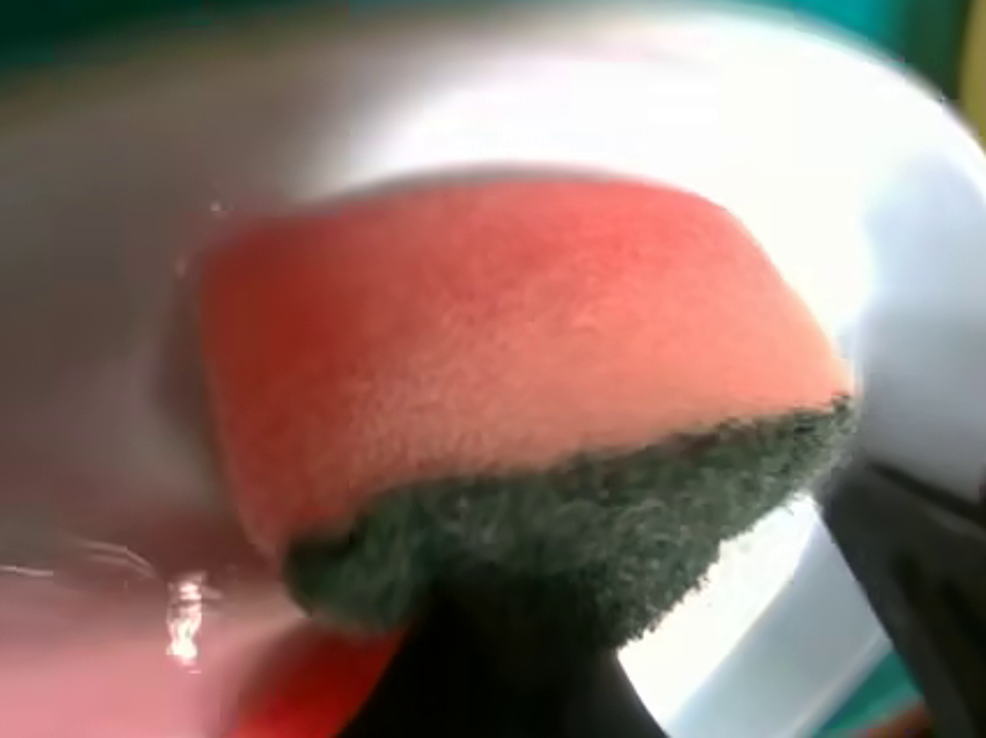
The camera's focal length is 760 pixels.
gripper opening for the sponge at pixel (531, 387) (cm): 4.3
